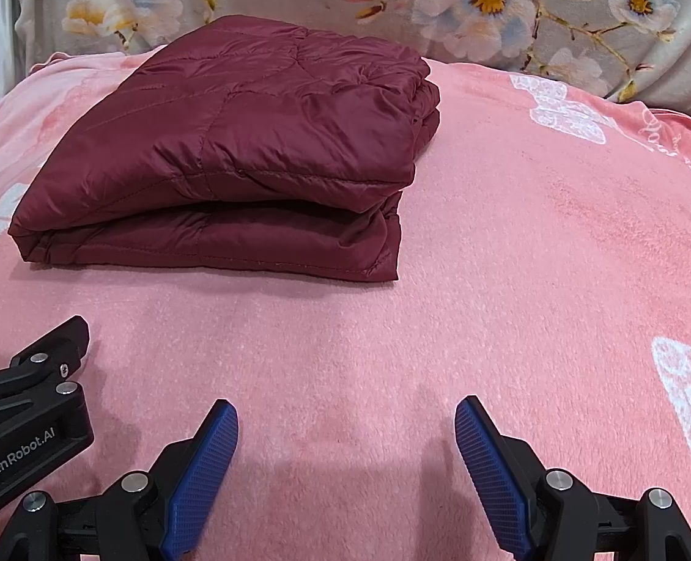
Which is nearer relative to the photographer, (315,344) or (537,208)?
(315,344)

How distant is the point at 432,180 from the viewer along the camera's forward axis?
25.1 centimetres

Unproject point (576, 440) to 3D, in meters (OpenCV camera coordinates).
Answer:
(0.088, 0.059, 0.114)

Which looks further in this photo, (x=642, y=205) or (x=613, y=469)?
(x=642, y=205)

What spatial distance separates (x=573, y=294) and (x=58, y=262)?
0.298m

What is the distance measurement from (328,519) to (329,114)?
0.495ft

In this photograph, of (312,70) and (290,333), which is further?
(312,70)

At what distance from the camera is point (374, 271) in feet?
0.551

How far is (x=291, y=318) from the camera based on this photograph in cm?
16.0

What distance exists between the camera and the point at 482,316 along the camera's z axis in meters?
0.161

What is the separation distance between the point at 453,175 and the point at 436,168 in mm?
14

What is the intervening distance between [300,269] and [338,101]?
79mm

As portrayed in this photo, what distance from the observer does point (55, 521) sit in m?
0.050

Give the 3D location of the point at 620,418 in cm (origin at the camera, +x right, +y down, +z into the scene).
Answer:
(11.5, 5.5, 11.9)

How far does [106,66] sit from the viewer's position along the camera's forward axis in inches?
19.98

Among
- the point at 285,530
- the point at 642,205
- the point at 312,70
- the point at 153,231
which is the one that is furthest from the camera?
the point at 642,205

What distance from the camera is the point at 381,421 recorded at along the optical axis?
0.125m

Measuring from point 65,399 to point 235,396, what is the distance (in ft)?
0.218

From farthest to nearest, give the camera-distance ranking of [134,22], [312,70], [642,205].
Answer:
[134,22], [642,205], [312,70]

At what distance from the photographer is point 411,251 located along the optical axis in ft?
0.634

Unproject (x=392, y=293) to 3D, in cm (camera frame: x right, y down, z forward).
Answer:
(2.1, 0.6, 17.1)

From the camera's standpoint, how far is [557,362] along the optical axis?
0.462ft

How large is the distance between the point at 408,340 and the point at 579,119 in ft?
1.553
